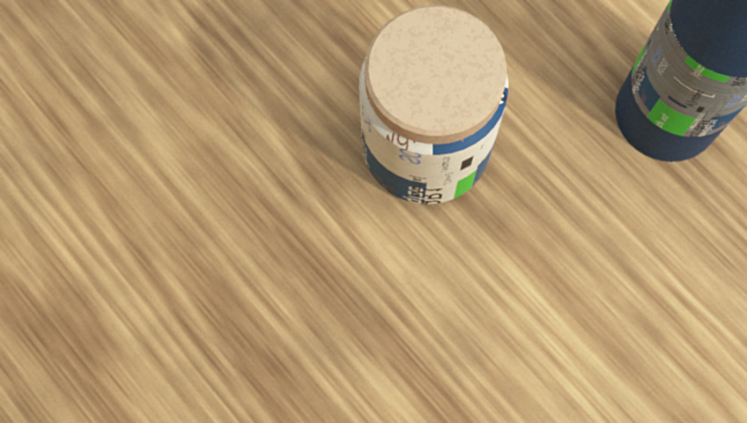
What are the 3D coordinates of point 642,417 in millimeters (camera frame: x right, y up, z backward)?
(141, -108, -525)

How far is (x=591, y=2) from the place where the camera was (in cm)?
59.5

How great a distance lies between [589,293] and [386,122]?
0.160 meters

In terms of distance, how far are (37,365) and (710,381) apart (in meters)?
0.358

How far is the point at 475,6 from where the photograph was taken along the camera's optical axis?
0.594 meters

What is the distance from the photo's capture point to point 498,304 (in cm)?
54.3

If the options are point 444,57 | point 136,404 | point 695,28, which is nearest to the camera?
point 695,28

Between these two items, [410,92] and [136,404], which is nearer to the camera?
[410,92]

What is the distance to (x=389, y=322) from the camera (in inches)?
21.29

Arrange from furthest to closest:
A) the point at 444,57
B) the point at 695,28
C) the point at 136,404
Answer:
the point at 136,404 → the point at 444,57 → the point at 695,28

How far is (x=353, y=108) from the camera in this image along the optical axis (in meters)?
0.576

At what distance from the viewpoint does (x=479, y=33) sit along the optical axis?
473 millimetres

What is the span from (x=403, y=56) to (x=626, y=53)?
178 mm

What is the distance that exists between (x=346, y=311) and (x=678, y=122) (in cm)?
20.0

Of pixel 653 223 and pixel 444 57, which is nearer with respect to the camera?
pixel 444 57

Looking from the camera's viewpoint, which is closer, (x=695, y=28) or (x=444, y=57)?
(x=695, y=28)

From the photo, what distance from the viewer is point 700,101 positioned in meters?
0.486

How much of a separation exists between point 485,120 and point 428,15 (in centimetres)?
5.8

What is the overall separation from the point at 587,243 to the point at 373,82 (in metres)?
0.165

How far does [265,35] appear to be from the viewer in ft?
1.936

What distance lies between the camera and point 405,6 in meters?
0.595

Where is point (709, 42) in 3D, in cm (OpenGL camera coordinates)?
(14.7, 7.4, -43.9)

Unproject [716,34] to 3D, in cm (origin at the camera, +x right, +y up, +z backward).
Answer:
(14.8, 7.6, -43.3)
